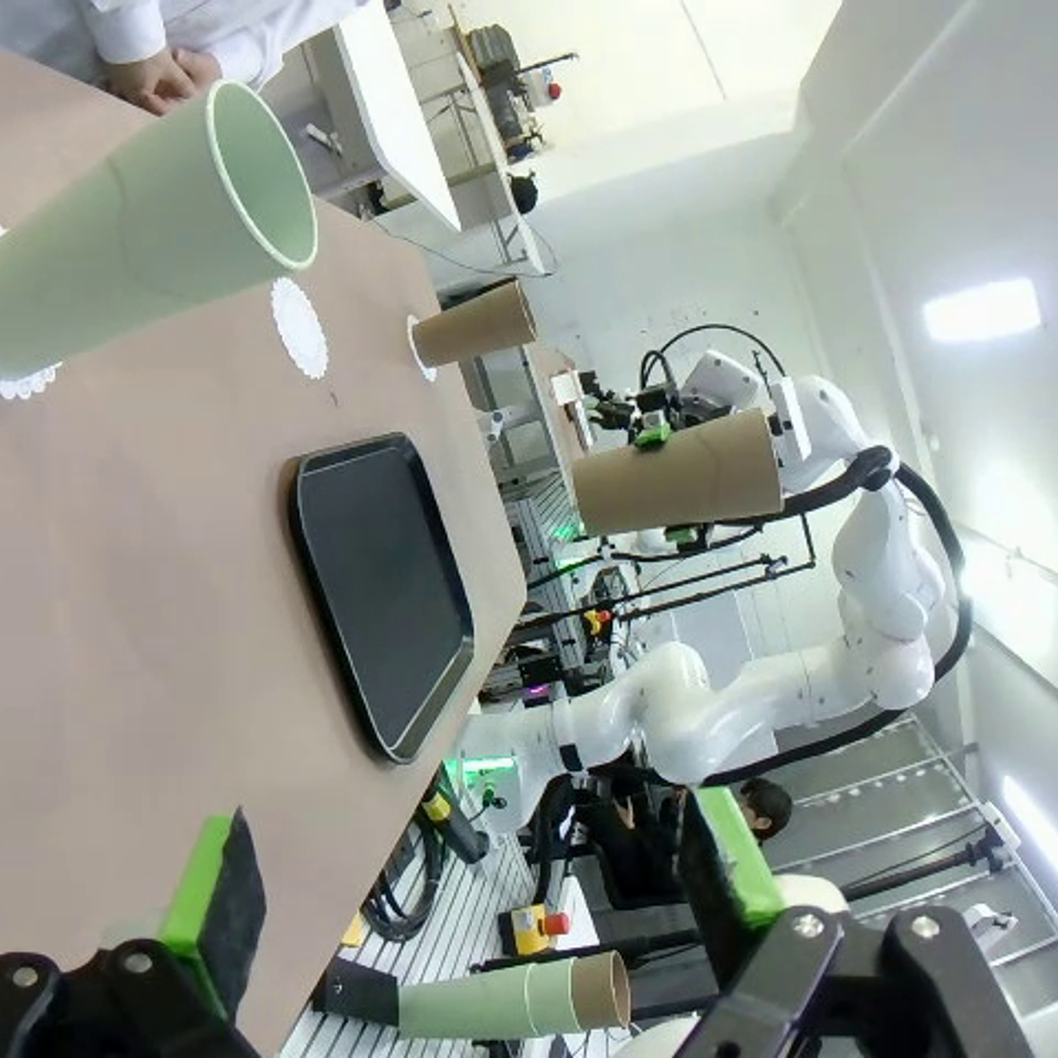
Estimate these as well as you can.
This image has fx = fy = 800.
If the lens is focused on the tan-brown cup at [717, 468], should I tell the photographer to turn the focus farther or nearer to sharpen the mint cup at [197, 210]?
=> Nearer.
If a robot sorting these two by position mixed up its rule and ordered them right-to-left instead of left-to-right, which comes first, the tan-brown cup at [717, 468] or the mint cup at [197, 210]?
=> The tan-brown cup.
Looking at this photo, which side of the mint cup at [197, 210] holds the tan-brown cup at [717, 468], left or right?
=> Right.
Would a line sliding down from the top of the photo reach the tan-brown cup at [717, 468] before the mint cup at [197, 210]?
=> No.
